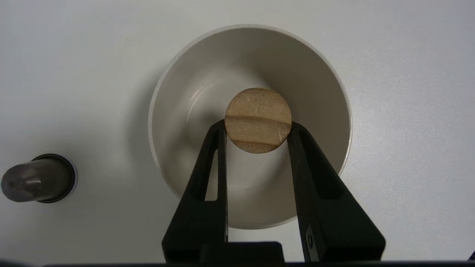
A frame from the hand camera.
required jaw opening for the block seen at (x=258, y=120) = 3.3 centimetres
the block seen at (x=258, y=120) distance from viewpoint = 11.8 centimetres
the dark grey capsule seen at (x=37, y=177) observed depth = 15.5 centimetres
